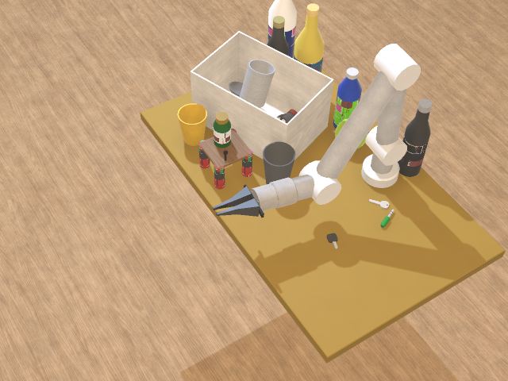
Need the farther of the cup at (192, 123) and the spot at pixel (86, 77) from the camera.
spot at pixel (86, 77)

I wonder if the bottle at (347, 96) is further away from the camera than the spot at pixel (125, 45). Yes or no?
no

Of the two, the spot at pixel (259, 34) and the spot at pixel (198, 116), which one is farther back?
spot at pixel (259, 34)

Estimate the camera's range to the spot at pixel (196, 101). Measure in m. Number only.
2.04

